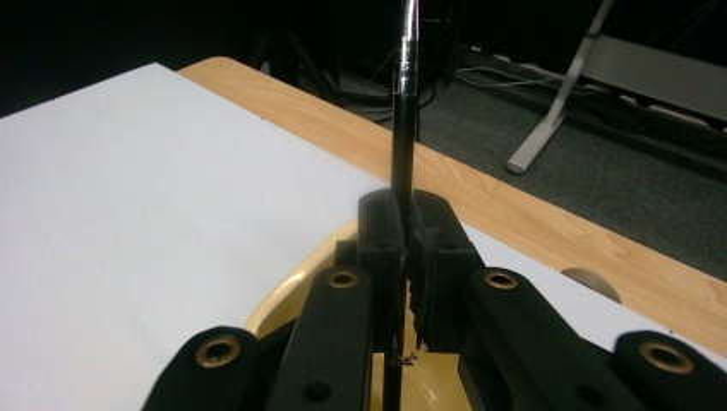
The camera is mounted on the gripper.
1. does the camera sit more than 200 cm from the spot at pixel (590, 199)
No.
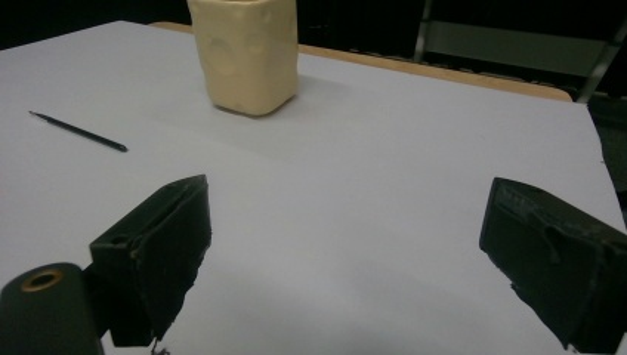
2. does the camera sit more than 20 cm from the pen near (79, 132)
Yes.
